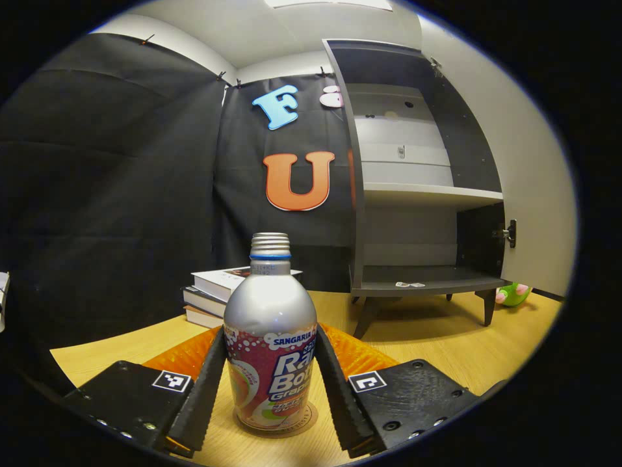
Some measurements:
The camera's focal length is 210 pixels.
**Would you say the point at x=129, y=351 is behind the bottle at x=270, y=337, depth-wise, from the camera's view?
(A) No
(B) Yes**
(B)

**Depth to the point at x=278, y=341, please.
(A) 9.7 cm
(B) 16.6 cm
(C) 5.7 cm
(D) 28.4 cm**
(A)

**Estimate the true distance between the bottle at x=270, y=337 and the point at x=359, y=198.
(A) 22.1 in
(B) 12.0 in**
(B)

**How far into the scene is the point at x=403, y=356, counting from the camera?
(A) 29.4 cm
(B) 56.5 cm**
(A)

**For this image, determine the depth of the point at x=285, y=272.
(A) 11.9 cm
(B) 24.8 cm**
(A)

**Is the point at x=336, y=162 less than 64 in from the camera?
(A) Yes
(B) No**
(A)

